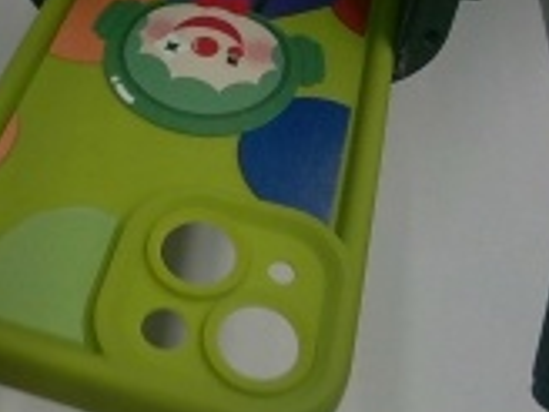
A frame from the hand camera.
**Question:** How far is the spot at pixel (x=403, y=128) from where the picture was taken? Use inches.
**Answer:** 10.3

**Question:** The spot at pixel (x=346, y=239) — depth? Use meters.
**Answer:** 0.129

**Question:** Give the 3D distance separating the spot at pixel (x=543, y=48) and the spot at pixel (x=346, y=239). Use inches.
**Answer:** 7.8

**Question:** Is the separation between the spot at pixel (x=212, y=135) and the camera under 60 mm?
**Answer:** no

